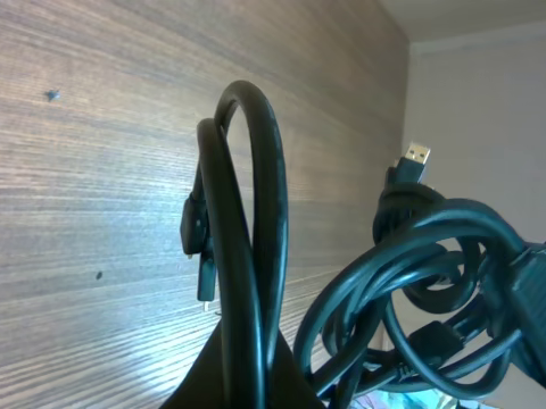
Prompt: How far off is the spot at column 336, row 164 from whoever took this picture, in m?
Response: About 0.626 meters

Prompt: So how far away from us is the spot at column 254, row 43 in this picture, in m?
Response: About 0.434 meters

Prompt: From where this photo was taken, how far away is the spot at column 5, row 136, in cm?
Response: About 23.6 centimeters

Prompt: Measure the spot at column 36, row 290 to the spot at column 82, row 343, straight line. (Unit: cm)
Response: About 6.3 centimeters

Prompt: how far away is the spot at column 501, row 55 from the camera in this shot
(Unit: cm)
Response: About 78.2 centimeters

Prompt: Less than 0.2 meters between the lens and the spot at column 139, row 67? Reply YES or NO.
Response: NO

